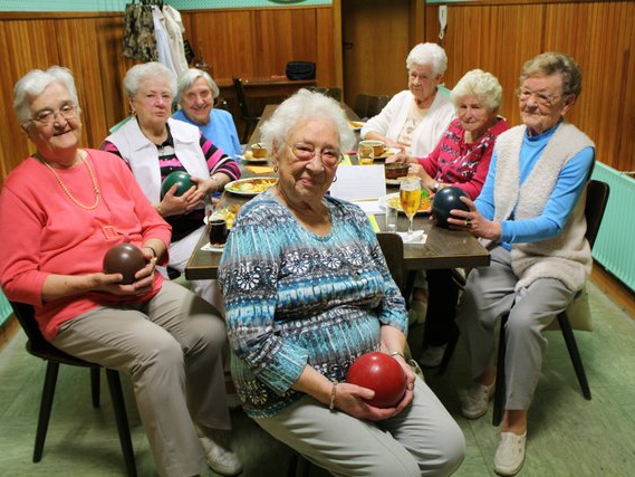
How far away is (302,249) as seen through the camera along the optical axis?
1678 mm

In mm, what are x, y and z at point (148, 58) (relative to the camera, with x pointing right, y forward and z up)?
(-1412, 5272, 1506)

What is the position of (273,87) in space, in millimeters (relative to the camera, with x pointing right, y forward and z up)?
(-515, 7431, 1784)

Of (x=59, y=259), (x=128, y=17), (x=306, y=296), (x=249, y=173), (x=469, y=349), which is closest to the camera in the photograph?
(x=306, y=296)

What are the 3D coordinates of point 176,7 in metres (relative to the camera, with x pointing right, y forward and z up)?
(-1.69, 7.55, 2.78)

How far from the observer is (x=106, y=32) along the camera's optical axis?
528 centimetres

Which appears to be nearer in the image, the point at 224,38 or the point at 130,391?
the point at 130,391

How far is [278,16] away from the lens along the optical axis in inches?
303

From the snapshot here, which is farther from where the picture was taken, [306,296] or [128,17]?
[128,17]

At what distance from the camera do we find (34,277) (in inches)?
76.8

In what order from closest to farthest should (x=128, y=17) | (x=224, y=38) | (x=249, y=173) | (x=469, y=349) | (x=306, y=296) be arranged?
1. (x=306, y=296)
2. (x=469, y=349)
3. (x=249, y=173)
4. (x=128, y=17)
5. (x=224, y=38)

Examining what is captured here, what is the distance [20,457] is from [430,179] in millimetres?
2037

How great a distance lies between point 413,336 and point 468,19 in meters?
4.06

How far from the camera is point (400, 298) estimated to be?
1893 mm

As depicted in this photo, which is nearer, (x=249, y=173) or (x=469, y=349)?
(x=469, y=349)

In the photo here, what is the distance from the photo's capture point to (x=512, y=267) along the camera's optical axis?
246cm

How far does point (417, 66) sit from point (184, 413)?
2.26 m

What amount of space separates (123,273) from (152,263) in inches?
6.9

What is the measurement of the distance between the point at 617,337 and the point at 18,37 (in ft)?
11.6

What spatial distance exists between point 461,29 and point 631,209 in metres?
3.78

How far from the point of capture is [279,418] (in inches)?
64.6

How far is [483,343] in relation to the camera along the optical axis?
7.98 ft

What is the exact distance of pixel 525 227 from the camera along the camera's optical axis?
2.27 metres
